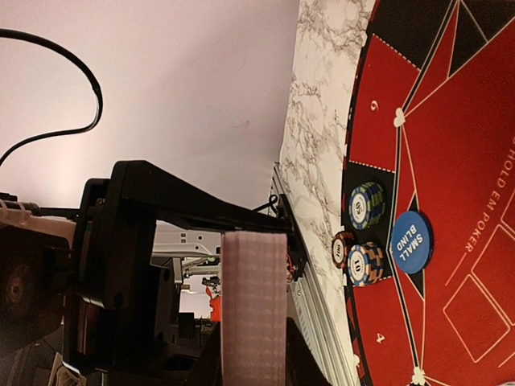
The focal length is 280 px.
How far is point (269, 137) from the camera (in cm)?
67.5
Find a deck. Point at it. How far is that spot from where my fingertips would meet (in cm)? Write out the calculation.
Where the fingertips would meet: at (253, 331), depth ≈ 9.4 cm
Deck: at (253, 305), depth ≈ 7.1 cm
Ahead = object depth - fingertip depth = 7.1 - 9.4 = -2.3 cm
Right of the fingertips ≈ 0.0 cm
Down from the fingertips ≈ -2.0 cm
Straight-line distance = √(ahead² + right² + down²) = √((-2.3)² + 0.0² + (-2.0)²) = 3.0 cm
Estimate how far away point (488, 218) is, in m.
0.12
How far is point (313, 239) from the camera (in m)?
0.42
